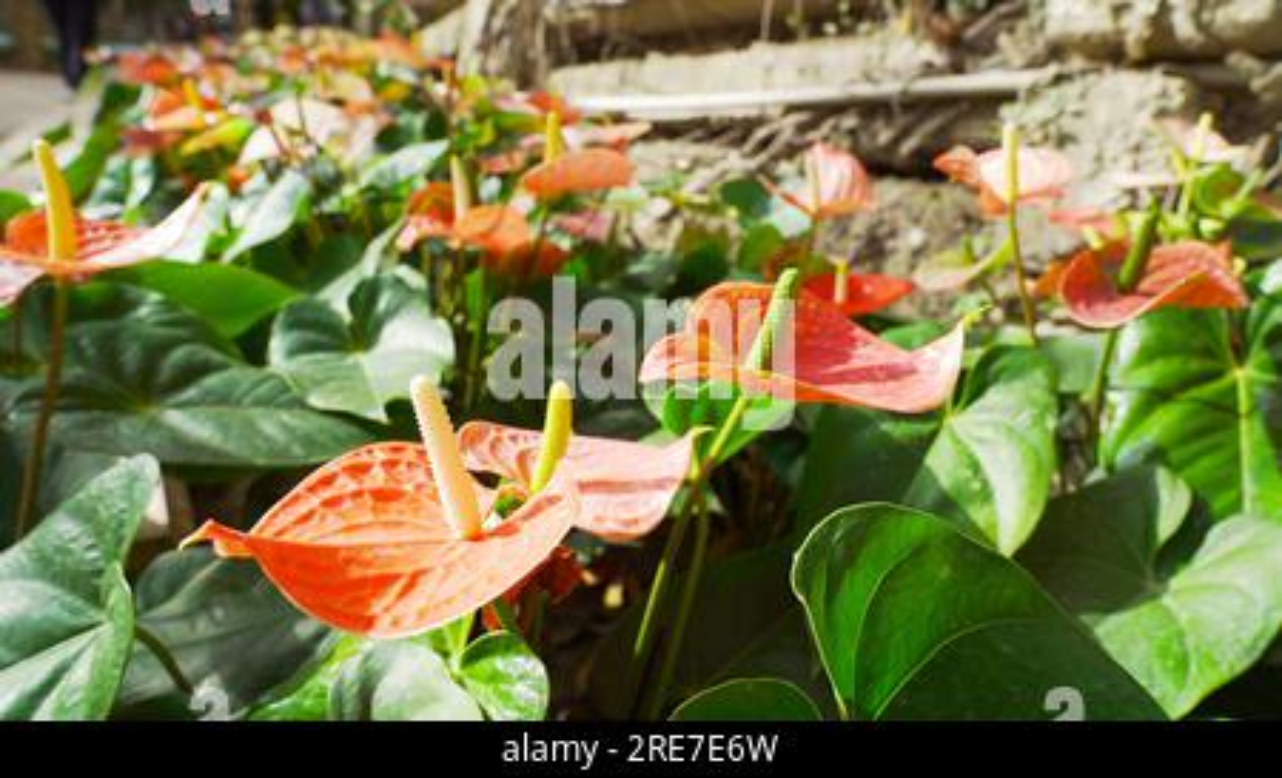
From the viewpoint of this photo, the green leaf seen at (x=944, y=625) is 59 centimeters away.
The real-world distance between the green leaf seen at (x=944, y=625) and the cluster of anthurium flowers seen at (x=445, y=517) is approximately 18 centimeters.
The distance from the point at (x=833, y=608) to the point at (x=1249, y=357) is 38 centimeters.
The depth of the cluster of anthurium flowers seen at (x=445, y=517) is 56 centimeters.
